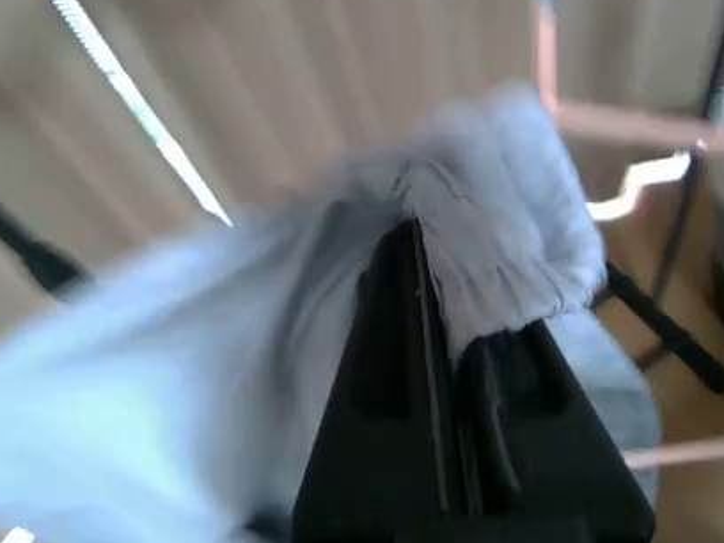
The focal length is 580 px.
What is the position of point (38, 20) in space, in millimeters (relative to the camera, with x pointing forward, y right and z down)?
(583, -313, -244)

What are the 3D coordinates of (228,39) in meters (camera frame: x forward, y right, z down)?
(0.704, -0.159, -0.276)

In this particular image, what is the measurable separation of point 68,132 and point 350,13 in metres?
0.370

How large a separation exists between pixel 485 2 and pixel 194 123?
44.1cm

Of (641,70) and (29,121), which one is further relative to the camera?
(641,70)

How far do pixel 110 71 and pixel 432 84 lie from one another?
1.443 ft

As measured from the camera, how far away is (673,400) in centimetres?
105.1

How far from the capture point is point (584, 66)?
1.000 meters

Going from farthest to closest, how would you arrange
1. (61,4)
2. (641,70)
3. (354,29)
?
(641,70), (354,29), (61,4)

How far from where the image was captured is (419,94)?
34.16 inches

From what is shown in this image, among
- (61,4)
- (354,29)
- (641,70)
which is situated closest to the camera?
(61,4)

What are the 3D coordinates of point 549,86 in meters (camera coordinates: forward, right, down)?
(0.996, 0.320, -0.321)

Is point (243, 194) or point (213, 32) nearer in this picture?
point (213, 32)

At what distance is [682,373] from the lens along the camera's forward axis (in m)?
1.074

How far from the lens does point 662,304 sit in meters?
1.148

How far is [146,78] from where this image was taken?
0.674 m

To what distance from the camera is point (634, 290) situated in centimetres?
115.8

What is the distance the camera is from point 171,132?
73.4cm

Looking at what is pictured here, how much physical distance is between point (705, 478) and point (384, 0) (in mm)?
916

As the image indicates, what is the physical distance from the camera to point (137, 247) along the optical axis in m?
0.871

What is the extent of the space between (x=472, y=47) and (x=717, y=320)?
28.11 inches

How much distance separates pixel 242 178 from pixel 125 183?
0.158m

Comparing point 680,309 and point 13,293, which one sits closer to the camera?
point 13,293
